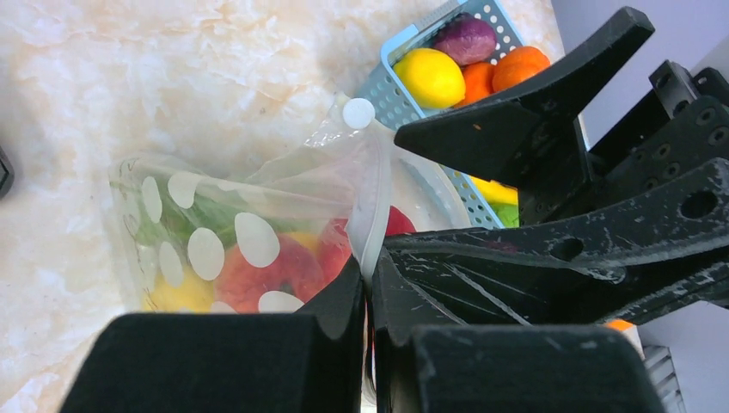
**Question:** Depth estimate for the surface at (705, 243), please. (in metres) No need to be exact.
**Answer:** roughly 0.09 metres

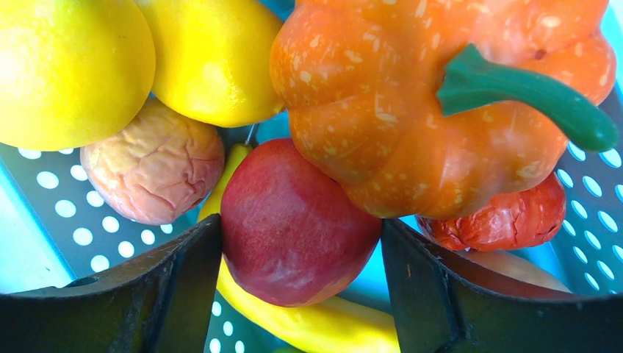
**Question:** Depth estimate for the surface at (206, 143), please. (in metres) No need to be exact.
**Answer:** roughly 0.15 metres

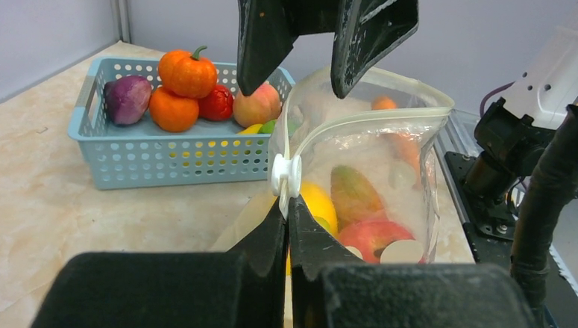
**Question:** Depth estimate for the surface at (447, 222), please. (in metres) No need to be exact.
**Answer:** roughly 0.46 metres

